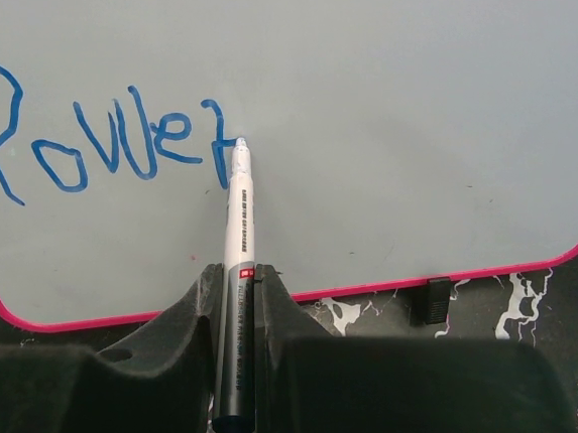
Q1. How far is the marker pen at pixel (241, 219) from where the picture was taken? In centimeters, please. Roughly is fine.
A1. 15 centimeters.

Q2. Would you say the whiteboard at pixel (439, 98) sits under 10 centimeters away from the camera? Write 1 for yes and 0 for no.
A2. 0

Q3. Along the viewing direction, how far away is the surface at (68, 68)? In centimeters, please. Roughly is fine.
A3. 16 centimeters.

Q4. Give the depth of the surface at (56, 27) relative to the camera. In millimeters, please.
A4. 155 millimeters.

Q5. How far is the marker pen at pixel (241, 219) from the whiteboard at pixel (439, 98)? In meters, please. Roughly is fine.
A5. 0.11 meters.

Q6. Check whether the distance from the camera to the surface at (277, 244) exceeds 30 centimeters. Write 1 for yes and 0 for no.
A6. 0

